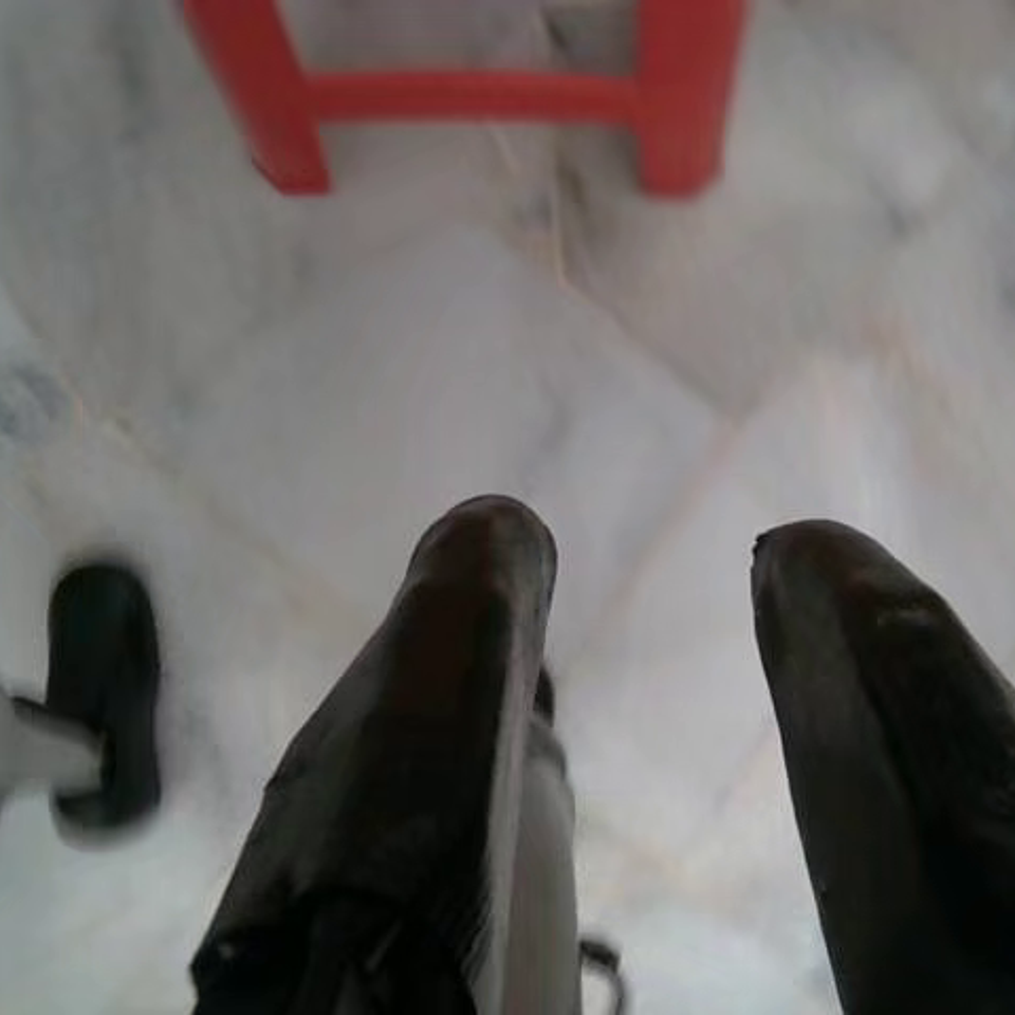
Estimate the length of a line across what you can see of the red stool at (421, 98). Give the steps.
Actual size ≈ 29.4 cm
Opposite edges: (227, 98), (728, 98)
Size in pixels = 728 - 227 = 501 px
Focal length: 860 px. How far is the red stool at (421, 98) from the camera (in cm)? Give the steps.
Distance from the camera = focal length * actual size / size in pixels = 860 * 29.4 / 501 = 50.5 cm
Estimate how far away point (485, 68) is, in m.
0.642
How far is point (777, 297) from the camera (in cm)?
65.6
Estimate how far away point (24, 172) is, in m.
0.622
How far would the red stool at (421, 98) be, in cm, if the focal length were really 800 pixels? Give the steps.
Distance from the camera = focal length * actual size / size in pixels = 800 * 29.4 / 501 = 46.9 cm
